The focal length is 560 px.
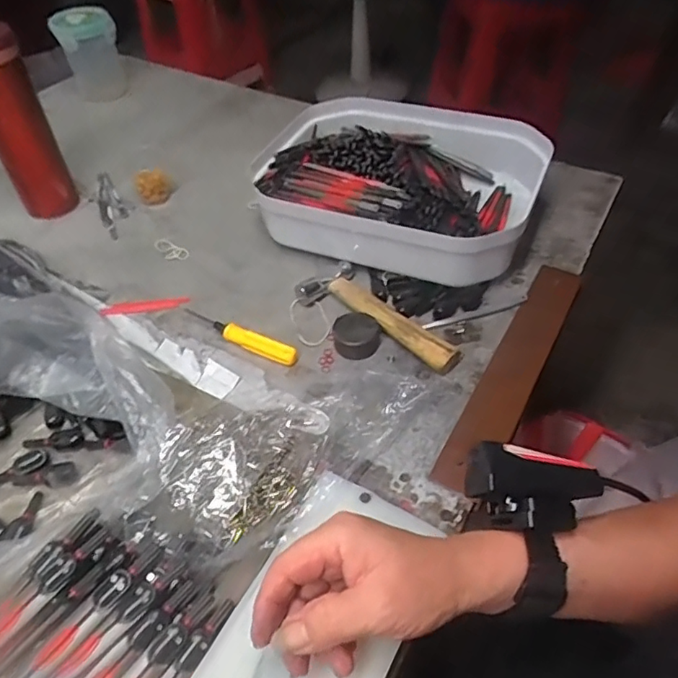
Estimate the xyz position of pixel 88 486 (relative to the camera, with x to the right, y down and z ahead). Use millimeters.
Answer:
(-178, 105, 396)

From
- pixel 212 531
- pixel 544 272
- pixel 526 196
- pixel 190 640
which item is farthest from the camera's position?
pixel 526 196

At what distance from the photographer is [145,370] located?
0.420 m

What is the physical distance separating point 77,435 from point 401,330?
0.266 meters

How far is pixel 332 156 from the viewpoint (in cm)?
57.7

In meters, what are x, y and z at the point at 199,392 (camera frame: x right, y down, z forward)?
(-0.113, 0.043, 0.451)

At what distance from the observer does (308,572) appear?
277mm

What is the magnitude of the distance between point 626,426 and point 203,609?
3.692 ft

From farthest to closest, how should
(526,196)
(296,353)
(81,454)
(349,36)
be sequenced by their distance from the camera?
(349,36)
(526,196)
(296,353)
(81,454)

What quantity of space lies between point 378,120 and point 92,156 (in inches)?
14.20

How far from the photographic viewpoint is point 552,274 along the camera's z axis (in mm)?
526

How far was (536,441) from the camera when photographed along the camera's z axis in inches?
37.08

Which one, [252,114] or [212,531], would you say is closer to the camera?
[212,531]

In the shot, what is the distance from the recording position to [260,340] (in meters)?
0.473

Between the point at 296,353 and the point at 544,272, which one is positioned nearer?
the point at 296,353

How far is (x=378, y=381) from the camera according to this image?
1.461 ft

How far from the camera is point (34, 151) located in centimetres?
59.6

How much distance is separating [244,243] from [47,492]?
30.1cm

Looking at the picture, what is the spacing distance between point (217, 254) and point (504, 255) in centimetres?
28.7

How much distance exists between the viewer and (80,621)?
30.4 centimetres

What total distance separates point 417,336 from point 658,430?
0.960 meters

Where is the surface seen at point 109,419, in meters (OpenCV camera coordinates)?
(-0.170, 0.060, 0.414)

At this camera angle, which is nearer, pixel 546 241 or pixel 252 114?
pixel 546 241
